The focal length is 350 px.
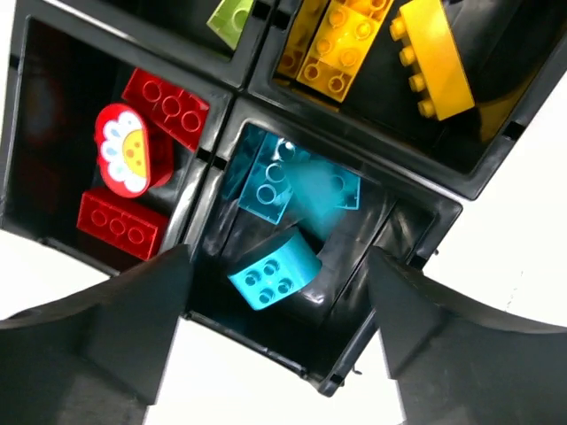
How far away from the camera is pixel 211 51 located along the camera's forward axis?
16.2 cm

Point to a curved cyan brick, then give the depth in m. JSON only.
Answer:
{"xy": [273, 270], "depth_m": 0.234}

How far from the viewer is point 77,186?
10.38 inches

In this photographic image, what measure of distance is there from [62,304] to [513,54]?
8.56 inches

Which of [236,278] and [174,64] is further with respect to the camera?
[236,278]

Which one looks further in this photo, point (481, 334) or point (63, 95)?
point (63, 95)

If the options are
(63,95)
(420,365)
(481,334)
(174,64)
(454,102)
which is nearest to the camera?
(481,334)

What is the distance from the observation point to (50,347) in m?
0.066

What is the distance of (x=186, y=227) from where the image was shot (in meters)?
0.191

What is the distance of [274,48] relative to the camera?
0.155m

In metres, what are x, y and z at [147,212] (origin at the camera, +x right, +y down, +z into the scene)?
(-0.111, 0.002, 0.267)

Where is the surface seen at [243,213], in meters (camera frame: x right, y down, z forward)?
(-0.036, 0.003, 0.259)

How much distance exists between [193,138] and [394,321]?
0.176 metres

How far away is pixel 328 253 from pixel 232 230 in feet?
0.245

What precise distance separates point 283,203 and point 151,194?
0.111 meters

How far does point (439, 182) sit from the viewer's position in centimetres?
15.9

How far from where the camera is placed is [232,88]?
16.4 cm

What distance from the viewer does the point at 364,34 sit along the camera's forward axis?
0.196 m
